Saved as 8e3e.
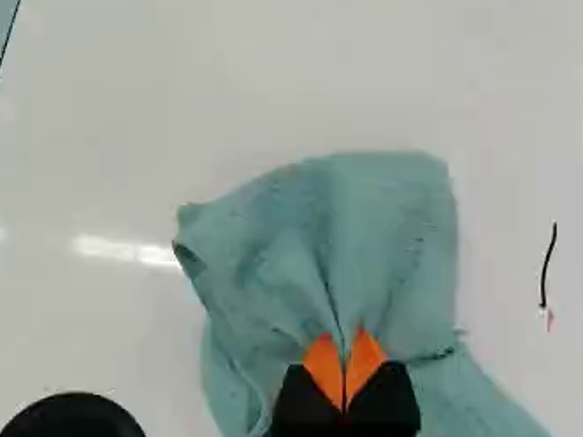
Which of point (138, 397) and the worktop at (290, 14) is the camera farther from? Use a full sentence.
Between point (138, 397) and the worktop at (290, 14), the object deeper in the scene is the worktop at (290, 14).
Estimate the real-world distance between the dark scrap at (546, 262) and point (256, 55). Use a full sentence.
Taking depth into account, the dark scrap at (546, 262) and point (256, 55) are 21.0 cm apart.
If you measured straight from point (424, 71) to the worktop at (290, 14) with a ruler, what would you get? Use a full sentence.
Going straight from point (424, 71) to the worktop at (290, 14) covers 9.1 cm.
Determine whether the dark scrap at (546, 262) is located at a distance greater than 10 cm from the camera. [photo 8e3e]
Yes.
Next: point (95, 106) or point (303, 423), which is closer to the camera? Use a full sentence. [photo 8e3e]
Of point (303, 423) and point (95, 106), the one nearer the lens is point (303, 423).
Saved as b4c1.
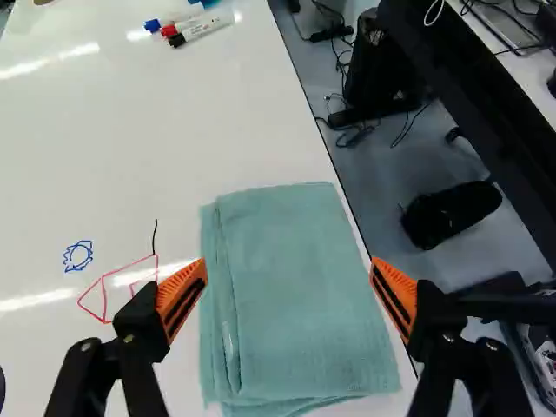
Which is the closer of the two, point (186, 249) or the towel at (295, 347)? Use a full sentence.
In the depth comparison of point (186, 249) and the towel at (295, 347), the closer one is the towel at (295, 347).
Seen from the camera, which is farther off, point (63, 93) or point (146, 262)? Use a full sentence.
As for point (63, 93) and point (146, 262), the farther away is point (63, 93).
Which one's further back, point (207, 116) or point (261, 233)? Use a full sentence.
Of the pair point (207, 116) and point (261, 233), the one farther out is point (207, 116).
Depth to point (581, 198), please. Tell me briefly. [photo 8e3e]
Looking through the camera, point (581, 198) is about 22.3 cm away.
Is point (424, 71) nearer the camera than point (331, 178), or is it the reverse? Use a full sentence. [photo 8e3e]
Checking point (424, 71) against point (331, 178), the one with less depth is point (331, 178).
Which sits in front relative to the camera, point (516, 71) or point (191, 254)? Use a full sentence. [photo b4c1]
For point (516, 71) versus point (191, 254), closer to the camera is point (191, 254).
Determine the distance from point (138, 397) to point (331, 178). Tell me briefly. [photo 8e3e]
The straight-line distance between point (138, 397) and point (331, 178) is 15.2 cm.
